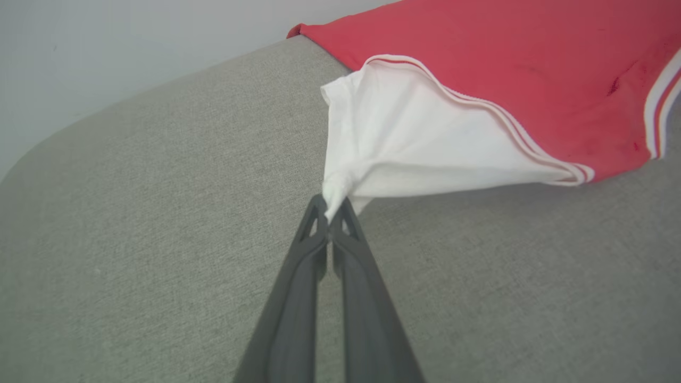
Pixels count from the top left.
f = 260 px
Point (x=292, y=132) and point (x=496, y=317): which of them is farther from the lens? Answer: point (x=292, y=132)
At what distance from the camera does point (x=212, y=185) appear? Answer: 7.9 inches
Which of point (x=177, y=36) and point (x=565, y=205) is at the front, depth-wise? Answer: point (x=565, y=205)
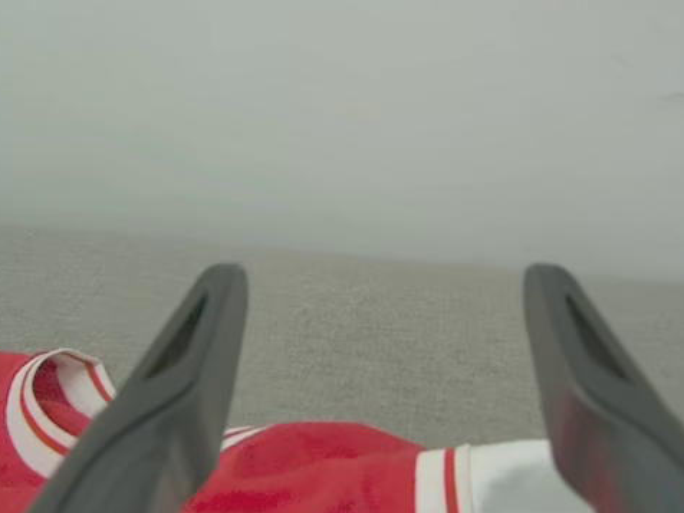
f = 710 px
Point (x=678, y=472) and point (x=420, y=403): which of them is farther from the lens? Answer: point (x=420, y=403)
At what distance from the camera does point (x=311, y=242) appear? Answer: 25.0 inches
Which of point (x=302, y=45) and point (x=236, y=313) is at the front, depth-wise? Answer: point (x=236, y=313)
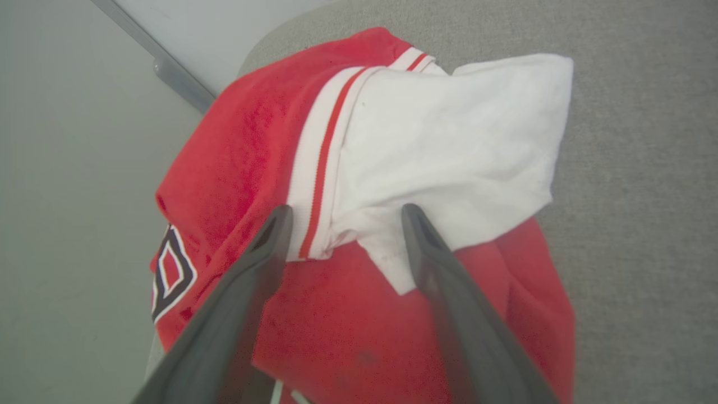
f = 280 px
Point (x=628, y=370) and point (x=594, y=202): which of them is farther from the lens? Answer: point (x=594, y=202)
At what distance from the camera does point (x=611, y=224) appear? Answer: 4.6 inches
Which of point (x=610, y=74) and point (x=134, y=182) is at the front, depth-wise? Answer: point (x=610, y=74)
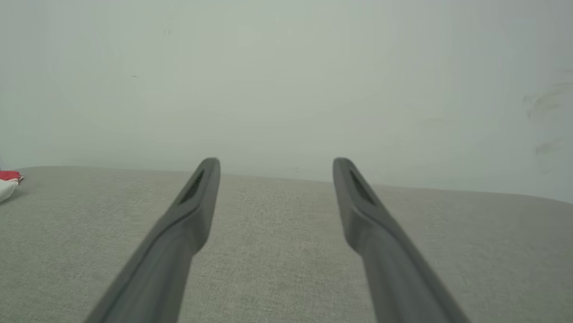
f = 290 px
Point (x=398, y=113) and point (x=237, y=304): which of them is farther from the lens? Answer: point (x=398, y=113)
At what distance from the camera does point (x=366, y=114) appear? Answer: 22.7 inches
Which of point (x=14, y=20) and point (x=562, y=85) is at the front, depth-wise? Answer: point (x=562, y=85)
